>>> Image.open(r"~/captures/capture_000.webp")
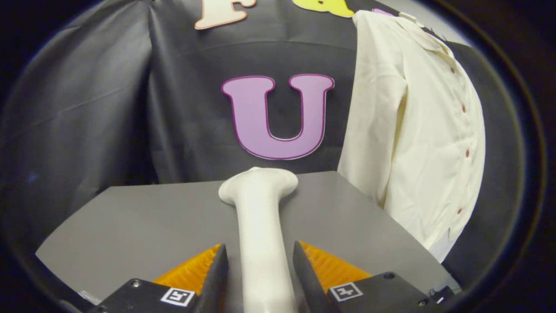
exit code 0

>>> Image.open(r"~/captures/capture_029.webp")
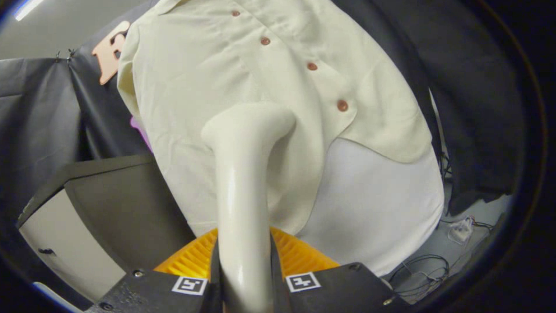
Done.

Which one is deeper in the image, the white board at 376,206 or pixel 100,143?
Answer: pixel 100,143
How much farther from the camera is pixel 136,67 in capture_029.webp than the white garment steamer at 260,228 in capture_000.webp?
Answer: 8.3 cm
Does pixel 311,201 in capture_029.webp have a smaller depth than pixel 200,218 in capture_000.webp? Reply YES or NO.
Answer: NO
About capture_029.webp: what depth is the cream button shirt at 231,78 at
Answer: 22.6 cm
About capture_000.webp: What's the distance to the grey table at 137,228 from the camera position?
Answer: 16.0 cm
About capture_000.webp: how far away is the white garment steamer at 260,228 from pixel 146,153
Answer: 46.7 cm
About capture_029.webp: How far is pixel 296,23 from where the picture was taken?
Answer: 23.8 cm
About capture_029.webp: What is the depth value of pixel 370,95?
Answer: 23.9 cm
